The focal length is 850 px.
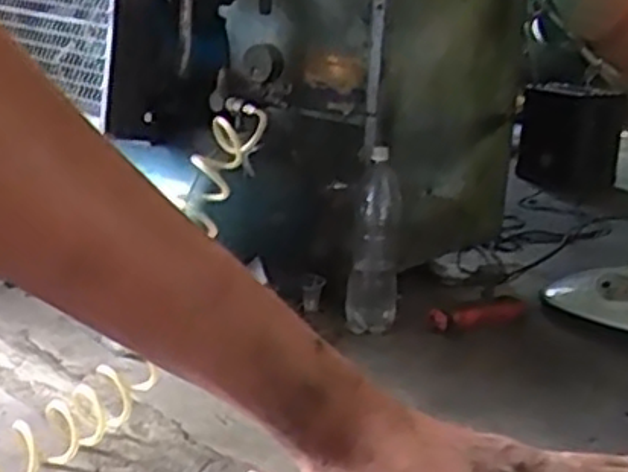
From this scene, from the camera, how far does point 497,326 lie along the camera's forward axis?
5.051ft

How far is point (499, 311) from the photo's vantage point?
1578mm

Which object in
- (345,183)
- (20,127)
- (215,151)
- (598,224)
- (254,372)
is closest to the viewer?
(20,127)

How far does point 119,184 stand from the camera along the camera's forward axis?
13.40 inches

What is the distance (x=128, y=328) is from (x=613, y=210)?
2.301m

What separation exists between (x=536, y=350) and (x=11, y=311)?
0.919 m

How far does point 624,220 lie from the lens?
2382mm

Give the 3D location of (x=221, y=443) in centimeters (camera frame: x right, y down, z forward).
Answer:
(-12.2, 27.2, 112.3)

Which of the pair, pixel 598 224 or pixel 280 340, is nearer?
pixel 280 340

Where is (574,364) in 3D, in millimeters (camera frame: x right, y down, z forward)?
(468, 231, 1526)

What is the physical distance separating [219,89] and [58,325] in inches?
19.23

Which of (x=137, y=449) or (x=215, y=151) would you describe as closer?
(x=137, y=449)

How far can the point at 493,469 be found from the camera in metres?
0.342

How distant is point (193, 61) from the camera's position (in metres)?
1.312

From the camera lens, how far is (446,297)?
68.06 inches

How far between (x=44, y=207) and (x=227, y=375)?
0.099m

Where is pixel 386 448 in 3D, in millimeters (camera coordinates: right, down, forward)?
(29, 84, 339)

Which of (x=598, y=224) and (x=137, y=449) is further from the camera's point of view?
(x=598, y=224)

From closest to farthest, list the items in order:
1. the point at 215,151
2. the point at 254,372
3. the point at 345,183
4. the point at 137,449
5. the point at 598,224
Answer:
the point at 254,372
the point at 137,449
the point at 215,151
the point at 345,183
the point at 598,224

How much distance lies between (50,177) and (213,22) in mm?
1066

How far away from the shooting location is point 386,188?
146.3 cm

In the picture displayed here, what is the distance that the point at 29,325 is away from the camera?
1425 millimetres

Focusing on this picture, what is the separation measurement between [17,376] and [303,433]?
0.991 m
